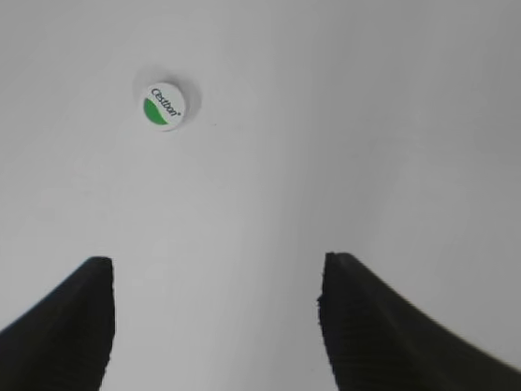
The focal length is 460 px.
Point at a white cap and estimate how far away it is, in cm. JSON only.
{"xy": [162, 99], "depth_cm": 28.3}
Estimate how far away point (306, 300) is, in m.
0.307
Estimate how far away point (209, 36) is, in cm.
28.5
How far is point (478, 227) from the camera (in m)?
0.294
